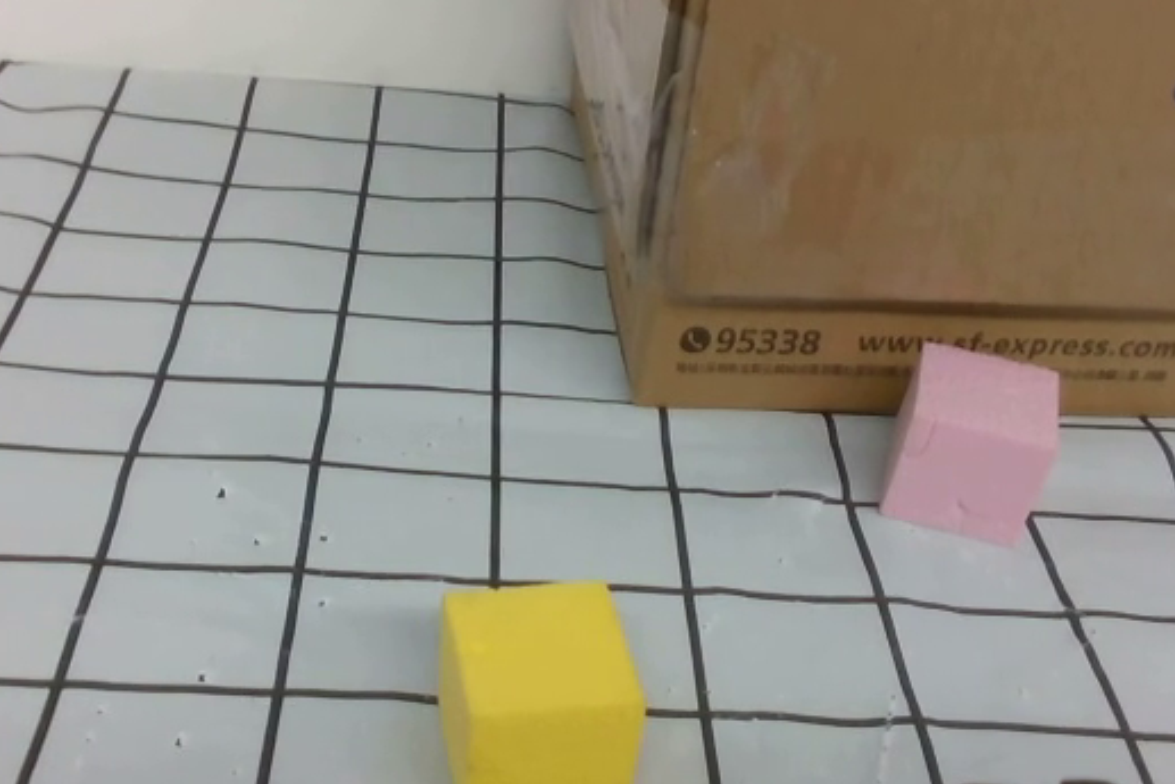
> Can you tell whether the pink cube at (973, 453) is broader than 72 millimeters?
no
> Could you figure out which of the yellow cube at (544, 712) and the pink cube at (973, 453) is farther away?
pink cube
